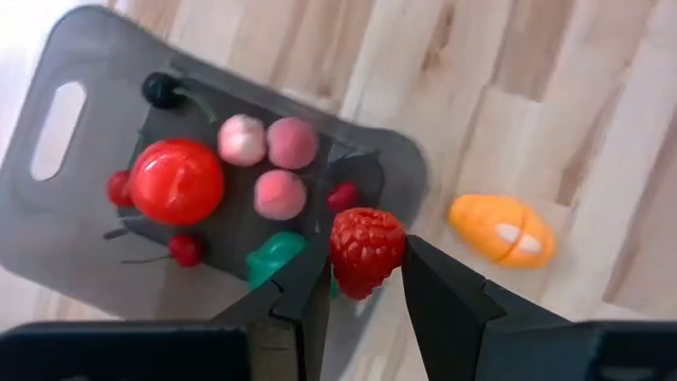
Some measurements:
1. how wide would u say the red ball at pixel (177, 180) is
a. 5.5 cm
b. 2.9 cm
a
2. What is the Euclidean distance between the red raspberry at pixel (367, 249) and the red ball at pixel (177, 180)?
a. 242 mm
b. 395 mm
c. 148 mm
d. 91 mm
c
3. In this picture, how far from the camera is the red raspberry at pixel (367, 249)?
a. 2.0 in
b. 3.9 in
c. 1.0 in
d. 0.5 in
b
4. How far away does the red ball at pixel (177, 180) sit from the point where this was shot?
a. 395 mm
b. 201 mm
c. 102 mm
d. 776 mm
b
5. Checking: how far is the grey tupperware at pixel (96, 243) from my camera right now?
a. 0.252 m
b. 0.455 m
a
